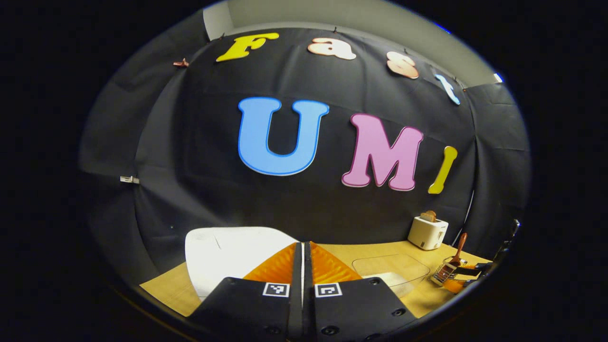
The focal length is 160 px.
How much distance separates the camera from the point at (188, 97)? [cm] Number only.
49.1

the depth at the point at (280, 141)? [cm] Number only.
52.8

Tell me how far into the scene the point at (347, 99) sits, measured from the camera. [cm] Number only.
51.7

